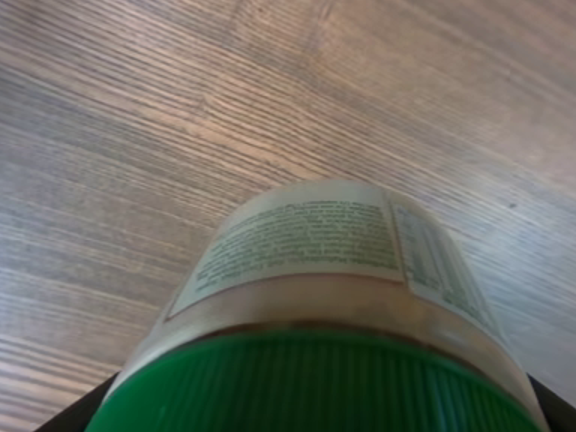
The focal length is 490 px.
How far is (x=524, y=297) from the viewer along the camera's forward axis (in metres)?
0.300

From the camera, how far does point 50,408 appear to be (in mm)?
262

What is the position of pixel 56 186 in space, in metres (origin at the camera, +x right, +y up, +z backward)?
(-0.108, 0.014, -0.235)

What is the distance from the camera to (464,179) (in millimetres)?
272

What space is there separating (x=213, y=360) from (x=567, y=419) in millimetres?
52

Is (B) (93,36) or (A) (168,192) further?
(A) (168,192)

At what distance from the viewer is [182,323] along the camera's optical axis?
0.240 ft

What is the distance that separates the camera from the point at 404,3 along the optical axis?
0.795ft

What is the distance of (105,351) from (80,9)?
16.7 centimetres

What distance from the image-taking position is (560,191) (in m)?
0.286

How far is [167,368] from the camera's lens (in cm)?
6.5

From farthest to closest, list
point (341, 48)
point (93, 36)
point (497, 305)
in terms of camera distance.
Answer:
point (497, 305) → point (341, 48) → point (93, 36)

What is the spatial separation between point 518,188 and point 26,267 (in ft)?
0.881

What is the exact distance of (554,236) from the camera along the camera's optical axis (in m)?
0.293

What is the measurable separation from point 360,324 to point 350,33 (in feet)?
0.683

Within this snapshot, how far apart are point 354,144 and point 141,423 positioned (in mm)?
214

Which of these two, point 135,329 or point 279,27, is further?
point 135,329

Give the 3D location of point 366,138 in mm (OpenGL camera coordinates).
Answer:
(42, 41, -257)

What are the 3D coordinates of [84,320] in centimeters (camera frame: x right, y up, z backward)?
(-10.3, -5.3, -25.3)

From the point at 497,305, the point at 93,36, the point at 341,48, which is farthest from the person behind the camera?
the point at 497,305

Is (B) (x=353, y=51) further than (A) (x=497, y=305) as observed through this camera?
No

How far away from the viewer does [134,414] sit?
6.1 centimetres

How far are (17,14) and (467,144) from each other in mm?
227
